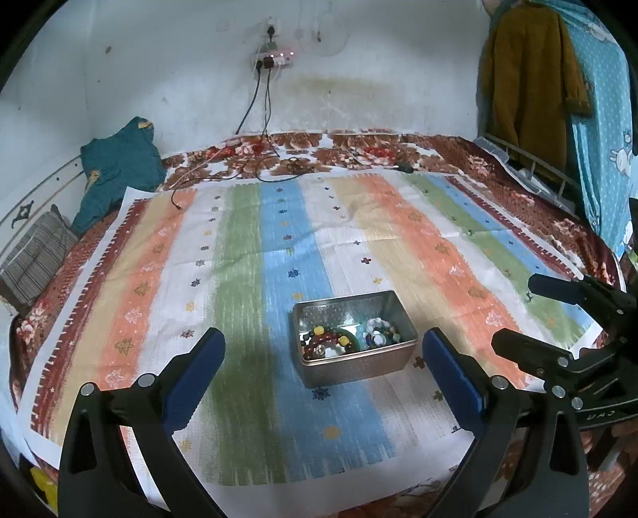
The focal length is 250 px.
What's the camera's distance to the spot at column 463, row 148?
It's roughly 101.0cm from the lens.
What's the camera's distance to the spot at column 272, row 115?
It's roughly 93.5cm from the lens.
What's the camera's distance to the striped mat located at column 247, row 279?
It's roughly 42.6cm from the lens.
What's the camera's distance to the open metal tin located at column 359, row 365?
It's roughly 26.5cm from the lens.
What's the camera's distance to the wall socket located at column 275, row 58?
It's roughly 71.0cm from the lens.
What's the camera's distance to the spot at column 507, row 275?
It's roughly 44.4cm from the lens.
